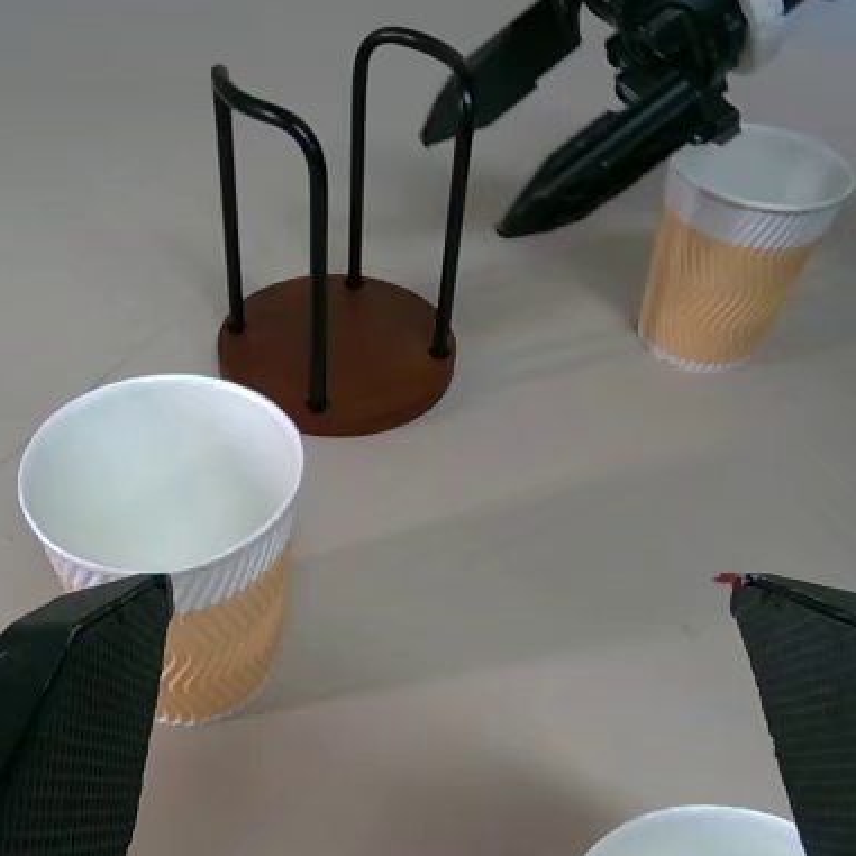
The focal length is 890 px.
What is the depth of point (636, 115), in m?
0.30
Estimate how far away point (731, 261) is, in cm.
34.8
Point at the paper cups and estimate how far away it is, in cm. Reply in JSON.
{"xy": [167, 542], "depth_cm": 27.7}
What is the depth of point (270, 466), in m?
0.25
